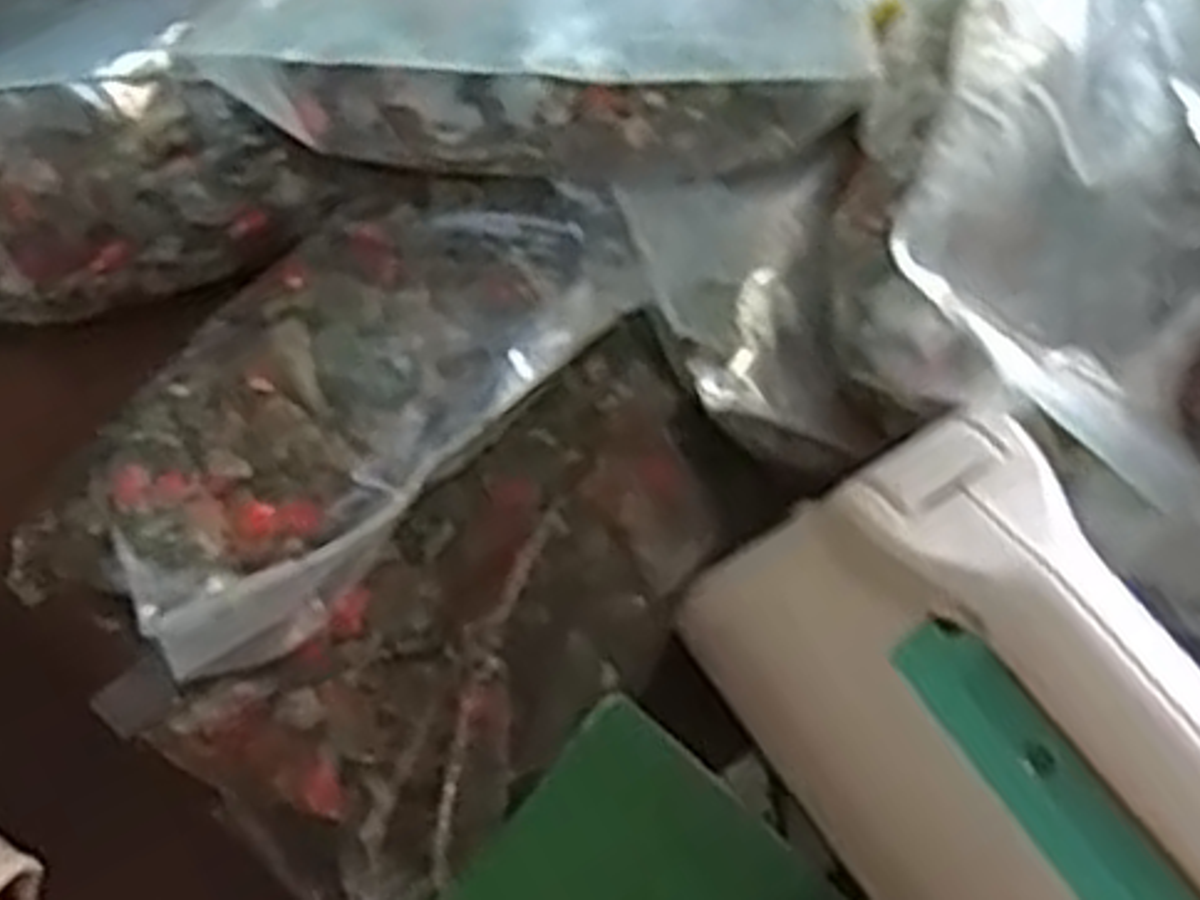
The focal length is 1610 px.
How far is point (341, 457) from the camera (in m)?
0.390
